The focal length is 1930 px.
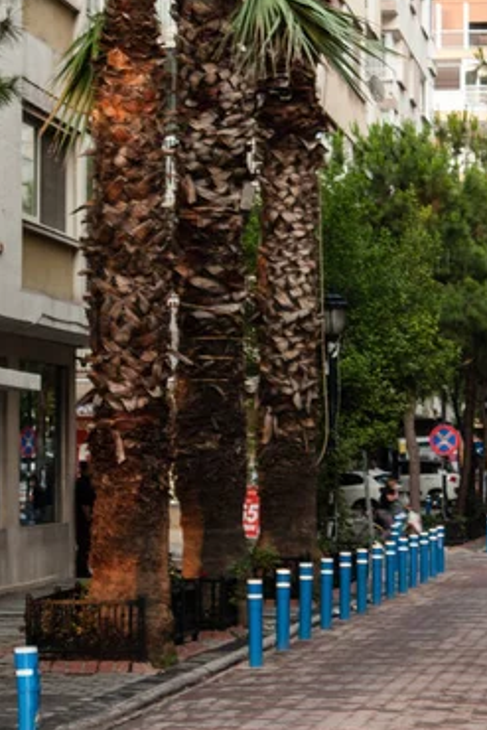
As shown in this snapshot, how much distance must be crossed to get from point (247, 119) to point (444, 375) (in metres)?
17.7

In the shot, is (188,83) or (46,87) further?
(46,87)

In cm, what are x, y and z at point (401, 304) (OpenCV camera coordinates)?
(276, -105, 3362)

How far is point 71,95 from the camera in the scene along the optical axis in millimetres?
20000

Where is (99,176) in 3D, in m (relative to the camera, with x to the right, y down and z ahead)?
(-1.28, -1.68, 17.18)

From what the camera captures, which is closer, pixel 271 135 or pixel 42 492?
pixel 271 135

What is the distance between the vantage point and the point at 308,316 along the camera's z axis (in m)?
23.7

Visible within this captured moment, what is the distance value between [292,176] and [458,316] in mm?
22648

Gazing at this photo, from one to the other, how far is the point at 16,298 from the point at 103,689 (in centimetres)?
966

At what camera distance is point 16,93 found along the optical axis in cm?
1164

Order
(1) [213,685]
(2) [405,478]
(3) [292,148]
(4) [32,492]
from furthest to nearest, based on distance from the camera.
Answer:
1. (2) [405,478]
2. (4) [32,492]
3. (3) [292,148]
4. (1) [213,685]

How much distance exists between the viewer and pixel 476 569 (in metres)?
34.5

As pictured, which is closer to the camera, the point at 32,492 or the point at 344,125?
the point at 32,492

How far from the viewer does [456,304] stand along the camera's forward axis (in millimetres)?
45888

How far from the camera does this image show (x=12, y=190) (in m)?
24.4

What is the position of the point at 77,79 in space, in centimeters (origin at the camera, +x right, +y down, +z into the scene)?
(-170, -293, 1981)

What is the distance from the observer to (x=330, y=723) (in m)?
13.8

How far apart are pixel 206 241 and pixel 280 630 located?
4.48 metres

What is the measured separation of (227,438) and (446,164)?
24.5m

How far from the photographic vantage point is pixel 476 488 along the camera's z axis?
6134cm

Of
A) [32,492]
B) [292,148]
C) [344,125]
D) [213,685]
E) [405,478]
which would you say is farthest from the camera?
[405,478]

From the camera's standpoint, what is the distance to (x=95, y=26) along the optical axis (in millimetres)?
18934

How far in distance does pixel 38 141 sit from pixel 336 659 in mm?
10726
